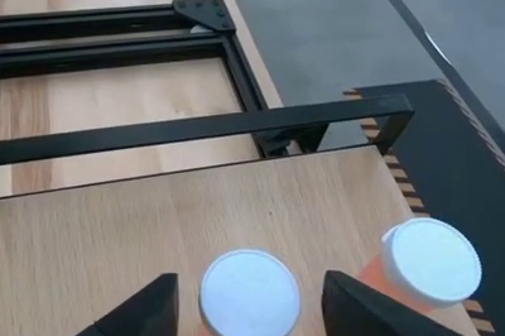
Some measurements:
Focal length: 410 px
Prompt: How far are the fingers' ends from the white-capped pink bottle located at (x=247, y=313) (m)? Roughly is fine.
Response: 0.01

